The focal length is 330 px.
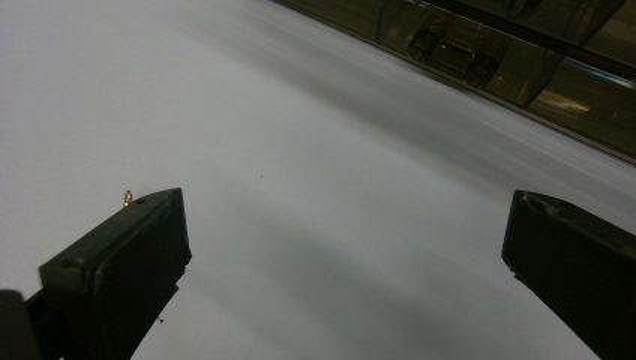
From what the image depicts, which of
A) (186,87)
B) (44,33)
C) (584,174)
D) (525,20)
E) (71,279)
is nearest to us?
(71,279)

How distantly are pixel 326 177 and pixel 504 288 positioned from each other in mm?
78

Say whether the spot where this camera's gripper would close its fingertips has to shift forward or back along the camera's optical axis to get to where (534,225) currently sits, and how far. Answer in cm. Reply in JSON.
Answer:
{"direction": "back", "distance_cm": 3.4}

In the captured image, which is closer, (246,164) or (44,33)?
(246,164)

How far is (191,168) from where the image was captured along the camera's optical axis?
5.64 inches

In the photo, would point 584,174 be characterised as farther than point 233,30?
No

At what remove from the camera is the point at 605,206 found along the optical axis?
0.12 metres

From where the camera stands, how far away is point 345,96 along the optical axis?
15.0cm

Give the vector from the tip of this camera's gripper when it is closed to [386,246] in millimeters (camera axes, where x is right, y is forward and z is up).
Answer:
(18, 13, -19)

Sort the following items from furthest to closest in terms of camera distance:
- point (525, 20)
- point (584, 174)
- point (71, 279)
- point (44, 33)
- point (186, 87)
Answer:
point (44, 33) → point (186, 87) → point (584, 174) → point (525, 20) → point (71, 279)

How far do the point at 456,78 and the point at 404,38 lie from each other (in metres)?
0.03

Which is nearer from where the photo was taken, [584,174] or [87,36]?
[584,174]

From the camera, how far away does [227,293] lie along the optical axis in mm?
124

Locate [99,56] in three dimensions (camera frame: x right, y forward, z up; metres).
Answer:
(-0.115, 0.171, 0.065)

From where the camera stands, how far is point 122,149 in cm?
15.0

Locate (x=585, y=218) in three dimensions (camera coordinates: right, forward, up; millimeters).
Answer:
(59, 71, -9)

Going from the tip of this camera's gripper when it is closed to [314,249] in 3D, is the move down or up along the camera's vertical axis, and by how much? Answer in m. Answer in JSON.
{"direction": "down", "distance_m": 0.021}

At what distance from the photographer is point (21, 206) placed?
0.472 ft

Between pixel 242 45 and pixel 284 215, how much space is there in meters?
0.09

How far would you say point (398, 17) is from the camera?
5.42 inches

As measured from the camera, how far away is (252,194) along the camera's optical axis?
137 mm

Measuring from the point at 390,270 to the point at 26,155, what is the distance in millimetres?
174

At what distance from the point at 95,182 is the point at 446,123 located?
0.516 ft

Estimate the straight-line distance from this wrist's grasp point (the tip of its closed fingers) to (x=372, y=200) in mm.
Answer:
24

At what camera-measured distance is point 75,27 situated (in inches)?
7.12

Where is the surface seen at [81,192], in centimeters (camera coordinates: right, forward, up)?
(-10.5, 14.4, -0.6)

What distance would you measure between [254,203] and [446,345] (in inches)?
3.48
